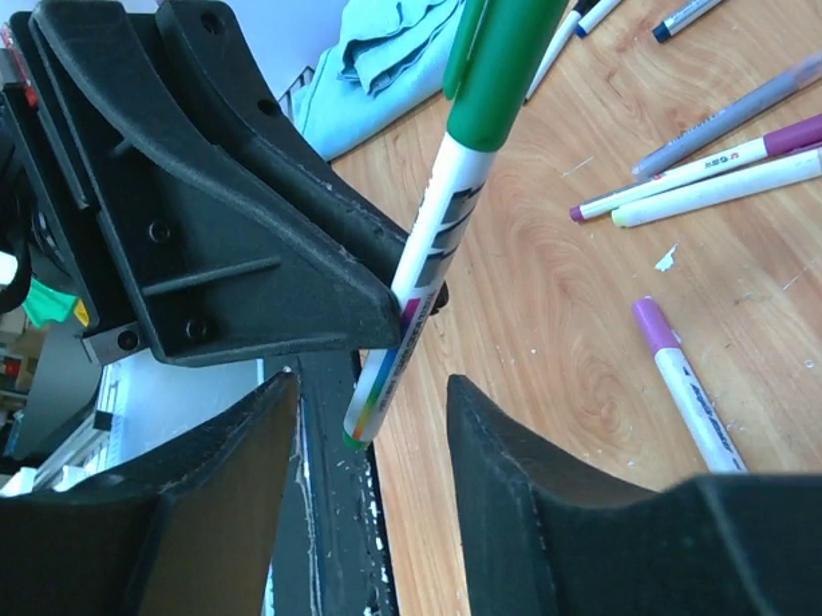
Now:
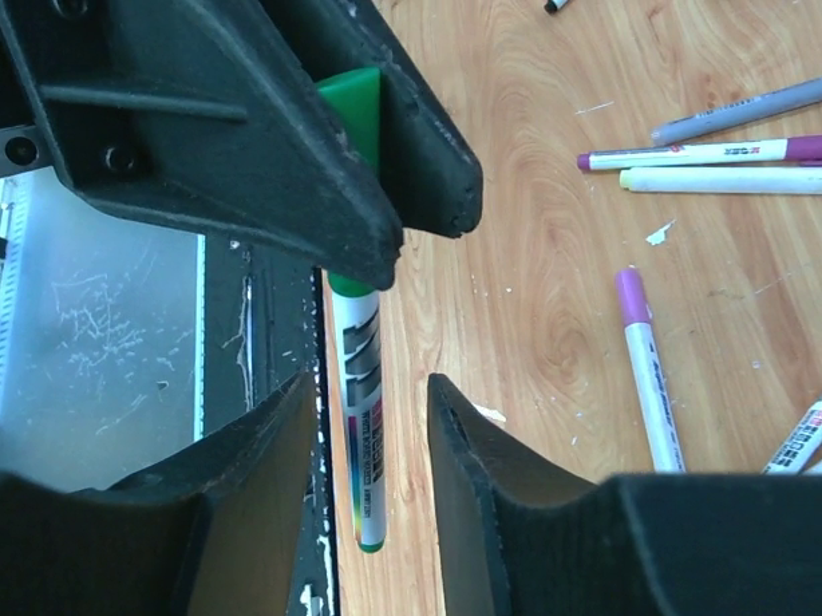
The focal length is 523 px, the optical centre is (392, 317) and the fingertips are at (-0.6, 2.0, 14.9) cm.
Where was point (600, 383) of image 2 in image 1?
[645, 423]
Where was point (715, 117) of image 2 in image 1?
[686, 139]
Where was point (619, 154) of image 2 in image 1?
[606, 197]
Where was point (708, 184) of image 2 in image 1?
[699, 198]
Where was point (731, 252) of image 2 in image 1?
[745, 256]
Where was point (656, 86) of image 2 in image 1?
[628, 132]
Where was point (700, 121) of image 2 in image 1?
[674, 146]
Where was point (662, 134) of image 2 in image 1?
[641, 168]
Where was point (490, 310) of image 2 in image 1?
[520, 375]
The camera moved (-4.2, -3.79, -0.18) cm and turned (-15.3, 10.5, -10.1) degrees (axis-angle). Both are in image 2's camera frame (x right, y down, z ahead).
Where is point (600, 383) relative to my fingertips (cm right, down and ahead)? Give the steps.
Same point in image 1: (645, 423)
Lens distortion: small
Corrected for the turn = (645, 423) rotated by (15.3, -10.5, 10.1) degrees = (522, 311)
Parallax in x = 522 - 600 = -78 px
Pixels from centre = 522 - 392 = 130 px
Depth = (focal length * move right - pixels from centre * move ahead) / parallax = (523 * (-4.2) - 130 * (-0.18)) / (-78) = (-2196.6 - (-23.4)) / (-78) = -2173.2 / (-78) = 27.9 cm
Right of the camera = (x - centre x) * depth / focal length = (600 - 392) * 27.9 / 523 = 11.1 cm
Down from the camera = (y - centre y) * depth / focal length = (383 - 317) * 27.9 / 523 = 3.5 cm
From the fingertips = (right, down, depth) - fingertips = (11.1, 3.5, 27.9) - (-0.6, 2.0, 14.9) = (11.7, 1.5, 13.0) cm
If I closed now, would that point be between the fingertips? no
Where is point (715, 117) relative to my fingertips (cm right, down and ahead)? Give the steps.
Same point in image 1: (686, 139)
Lens distortion: small
Corrected for the turn = (686, 139) rotated by (15.3, -10.5, 10.1) degrees = (635, 41)
Parallax in x = 635 - 715 = -80 px
Pixels from centre = 635 - 392 = 243 px
Depth = (focal length * move right - pixels from centre * move ahead) / parallax = (523 * (-4.2) - 243 * (-0.18)) / (-80) = (-2196.6 - (-43.74)) / (-80) = -2152.86 / (-80) = 26.9 cm
Right of the camera ≈ 16.8 cm
Down from the camera ≈ -10.5 cm
From the fingertips = (right, down, depth) - fingertips = (16.8, -10.5, 26.9) - (-0.6, 2.0, 14.9) = (17.4, -12.5, 12.0) cm
If I closed now, would that point be between the fingertips? no
